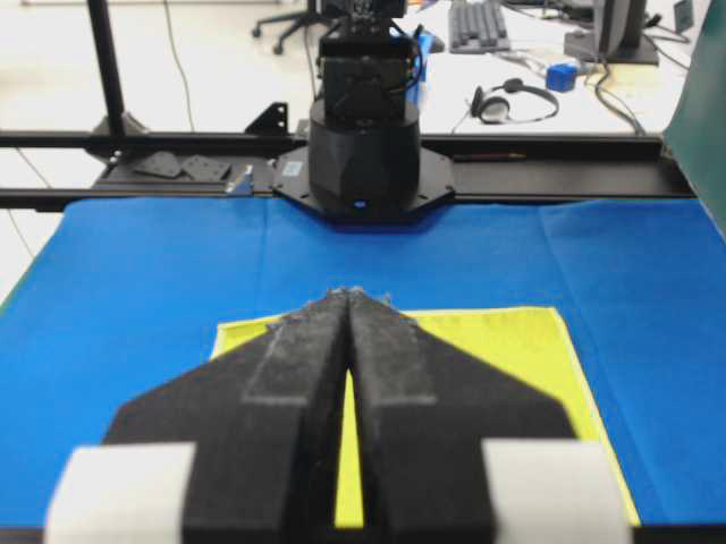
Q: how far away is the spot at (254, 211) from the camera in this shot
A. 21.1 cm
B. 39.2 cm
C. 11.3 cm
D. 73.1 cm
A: D.
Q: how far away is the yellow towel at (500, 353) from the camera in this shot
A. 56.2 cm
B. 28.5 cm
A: A.
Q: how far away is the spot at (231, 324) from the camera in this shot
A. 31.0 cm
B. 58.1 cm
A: B.
